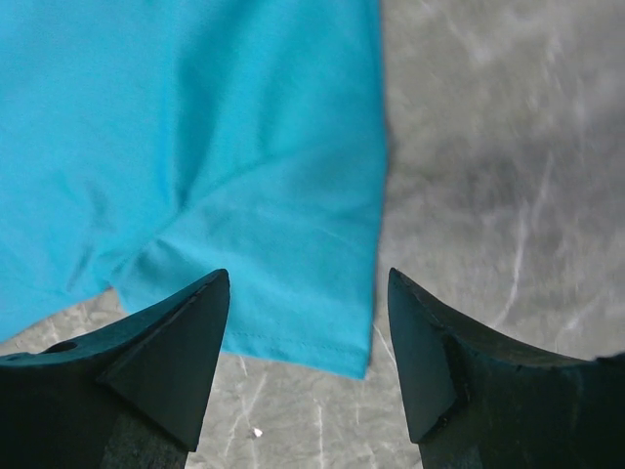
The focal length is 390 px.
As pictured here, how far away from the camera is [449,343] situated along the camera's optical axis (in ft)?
0.262

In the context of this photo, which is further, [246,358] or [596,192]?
[246,358]

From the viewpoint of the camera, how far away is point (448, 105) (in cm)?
16.4

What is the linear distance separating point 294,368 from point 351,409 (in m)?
0.043

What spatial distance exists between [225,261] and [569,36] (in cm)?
19.0

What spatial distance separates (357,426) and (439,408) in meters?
0.178

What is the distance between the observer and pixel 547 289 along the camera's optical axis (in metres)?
0.181

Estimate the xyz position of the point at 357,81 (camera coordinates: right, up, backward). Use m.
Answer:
(0.017, 0.066, -0.168)

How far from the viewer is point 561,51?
0.148 m

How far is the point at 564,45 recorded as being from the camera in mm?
147

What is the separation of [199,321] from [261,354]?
132 mm

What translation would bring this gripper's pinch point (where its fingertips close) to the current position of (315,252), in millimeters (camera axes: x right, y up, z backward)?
(3, 8, -51)

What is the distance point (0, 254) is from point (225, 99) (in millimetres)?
208

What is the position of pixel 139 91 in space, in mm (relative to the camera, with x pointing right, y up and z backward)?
(-93, 72, -196)

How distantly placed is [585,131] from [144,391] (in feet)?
0.589

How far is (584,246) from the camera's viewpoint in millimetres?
170

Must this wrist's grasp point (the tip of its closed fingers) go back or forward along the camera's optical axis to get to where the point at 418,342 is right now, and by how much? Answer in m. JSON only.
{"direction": "back", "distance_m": 0.048}

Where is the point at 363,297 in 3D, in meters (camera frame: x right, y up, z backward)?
(0.023, -0.035, -0.206)

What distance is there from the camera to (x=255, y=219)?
0.203 metres

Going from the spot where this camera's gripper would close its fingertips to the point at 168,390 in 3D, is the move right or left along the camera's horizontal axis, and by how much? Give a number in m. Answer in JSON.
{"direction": "left", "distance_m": 0.031}

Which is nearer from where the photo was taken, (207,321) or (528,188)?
(207,321)

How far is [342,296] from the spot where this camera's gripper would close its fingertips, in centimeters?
6.2

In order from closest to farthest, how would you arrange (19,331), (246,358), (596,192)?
(596,192)
(246,358)
(19,331)

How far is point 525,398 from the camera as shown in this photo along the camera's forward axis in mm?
49

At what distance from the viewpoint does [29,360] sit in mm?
64

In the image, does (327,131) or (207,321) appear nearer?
(207,321)

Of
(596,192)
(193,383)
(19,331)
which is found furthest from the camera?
(19,331)
